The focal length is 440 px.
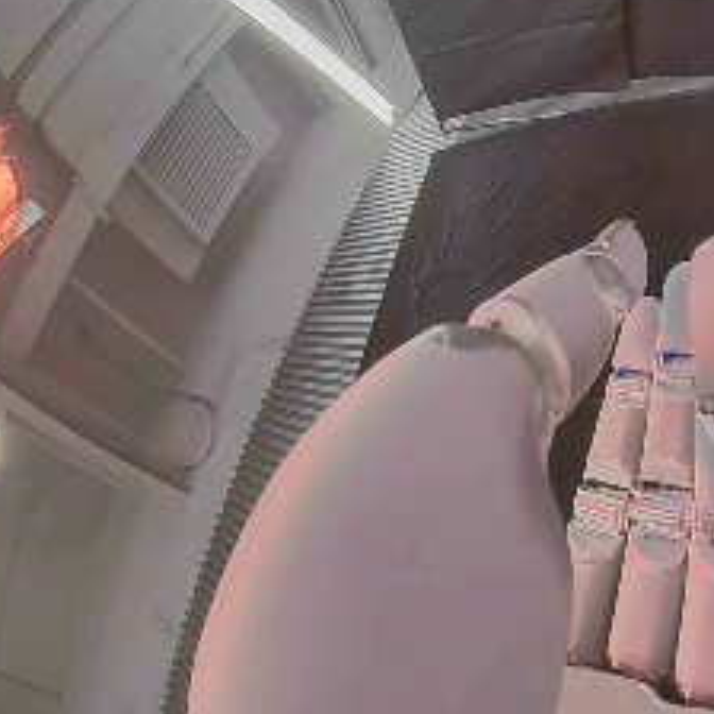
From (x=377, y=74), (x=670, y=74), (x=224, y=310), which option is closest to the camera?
(x=670, y=74)

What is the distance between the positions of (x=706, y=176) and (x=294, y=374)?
3.918 feet

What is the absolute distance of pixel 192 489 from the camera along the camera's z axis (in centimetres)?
145.4

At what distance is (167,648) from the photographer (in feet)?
4.053

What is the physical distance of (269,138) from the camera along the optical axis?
197.9cm

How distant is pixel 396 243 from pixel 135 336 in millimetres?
999

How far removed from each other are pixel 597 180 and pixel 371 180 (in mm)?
929

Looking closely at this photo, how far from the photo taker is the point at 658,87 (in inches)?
36.26

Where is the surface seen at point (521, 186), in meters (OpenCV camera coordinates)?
(0.417, -0.378, 1.077)

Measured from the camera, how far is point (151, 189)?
1632 mm

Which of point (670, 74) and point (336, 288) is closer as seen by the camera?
point (670, 74)

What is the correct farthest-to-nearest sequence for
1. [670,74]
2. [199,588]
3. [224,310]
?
1. [224,310]
2. [199,588]
3. [670,74]

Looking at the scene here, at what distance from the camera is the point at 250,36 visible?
73.01 inches

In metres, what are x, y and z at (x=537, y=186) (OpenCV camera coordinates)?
(0.447, -0.370, 1.038)

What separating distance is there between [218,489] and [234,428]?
16.6 cm

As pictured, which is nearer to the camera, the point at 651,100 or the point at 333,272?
the point at 651,100

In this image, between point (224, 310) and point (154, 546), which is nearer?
point (154, 546)

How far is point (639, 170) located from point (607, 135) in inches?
6.52

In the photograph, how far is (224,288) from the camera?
1752 mm

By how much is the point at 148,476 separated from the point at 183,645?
1.456ft

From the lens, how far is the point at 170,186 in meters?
1.687

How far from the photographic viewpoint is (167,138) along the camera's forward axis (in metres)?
1.651

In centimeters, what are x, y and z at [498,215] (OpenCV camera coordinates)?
(35.7, -30.7, 108.2)
